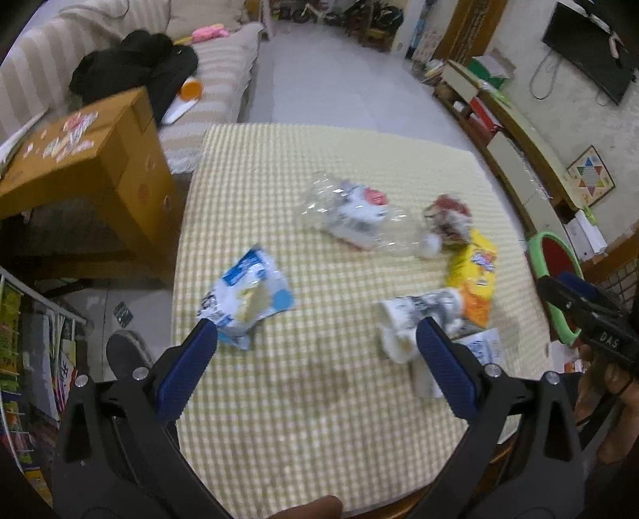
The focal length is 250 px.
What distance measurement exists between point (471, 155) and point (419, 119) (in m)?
1.19

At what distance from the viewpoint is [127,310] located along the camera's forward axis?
0.58 m

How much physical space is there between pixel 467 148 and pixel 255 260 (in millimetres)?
1704

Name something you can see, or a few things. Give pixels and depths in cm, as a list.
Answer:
- checked tablecloth [280, 419]: 18.3 cm
- blue-white wrapper [248, 298]: 20.1 cm

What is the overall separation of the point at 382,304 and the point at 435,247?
0.326 feet

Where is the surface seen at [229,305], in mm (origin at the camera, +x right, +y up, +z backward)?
(-75, -46, -195)

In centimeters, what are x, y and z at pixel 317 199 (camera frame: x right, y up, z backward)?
(-0.1, 5.0, -23.6)

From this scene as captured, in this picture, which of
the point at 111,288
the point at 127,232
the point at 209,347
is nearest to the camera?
the point at 209,347

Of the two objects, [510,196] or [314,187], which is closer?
[314,187]

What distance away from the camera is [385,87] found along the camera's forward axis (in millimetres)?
1565

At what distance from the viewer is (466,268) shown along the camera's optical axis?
25.1cm

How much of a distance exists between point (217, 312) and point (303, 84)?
164.7 cm

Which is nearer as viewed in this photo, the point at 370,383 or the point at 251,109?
the point at 370,383

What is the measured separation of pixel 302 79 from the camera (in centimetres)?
140.5

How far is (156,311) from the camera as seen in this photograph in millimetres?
607

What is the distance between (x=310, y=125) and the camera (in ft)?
1.26

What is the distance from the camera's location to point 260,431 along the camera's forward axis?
17.4 cm

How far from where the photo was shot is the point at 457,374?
0.229ft
